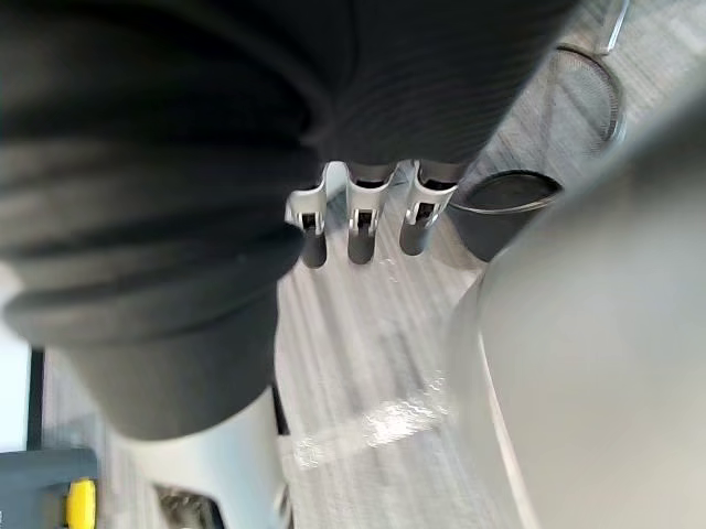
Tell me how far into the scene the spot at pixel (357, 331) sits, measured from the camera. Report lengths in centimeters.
70.3 centimeters
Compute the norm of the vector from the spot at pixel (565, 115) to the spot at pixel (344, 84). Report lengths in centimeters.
74.8 centimeters
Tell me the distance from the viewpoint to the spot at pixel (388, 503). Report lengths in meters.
0.592 meters
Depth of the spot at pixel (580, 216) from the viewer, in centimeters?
14.0 centimeters
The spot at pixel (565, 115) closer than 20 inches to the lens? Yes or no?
no
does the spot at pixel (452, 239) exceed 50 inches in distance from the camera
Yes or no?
no
